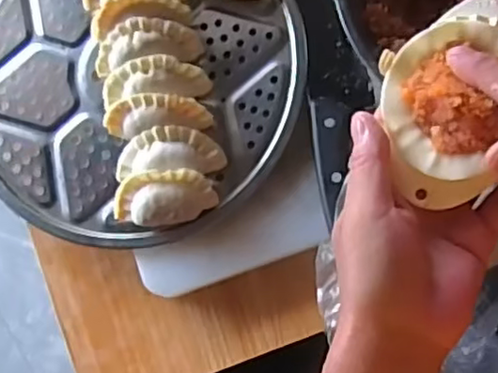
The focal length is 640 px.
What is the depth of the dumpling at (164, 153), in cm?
45.9
